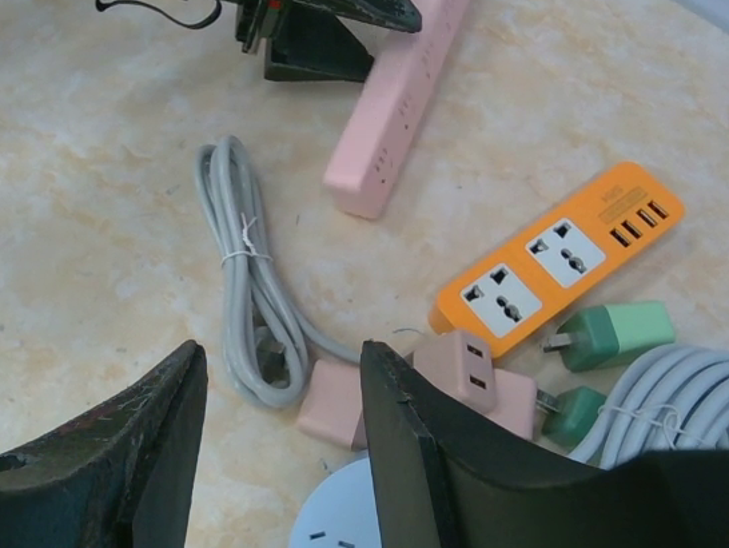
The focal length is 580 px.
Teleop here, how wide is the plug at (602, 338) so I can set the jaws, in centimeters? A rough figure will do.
approx. 3 cm
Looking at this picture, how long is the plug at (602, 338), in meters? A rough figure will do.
approx. 0.07 m
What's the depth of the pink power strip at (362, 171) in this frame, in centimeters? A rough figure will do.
approx. 34 cm
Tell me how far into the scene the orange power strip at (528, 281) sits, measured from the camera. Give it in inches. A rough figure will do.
approx. 13 in
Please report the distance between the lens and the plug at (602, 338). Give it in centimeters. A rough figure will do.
approx. 30 cm
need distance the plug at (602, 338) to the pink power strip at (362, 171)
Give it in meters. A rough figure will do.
approx. 0.16 m
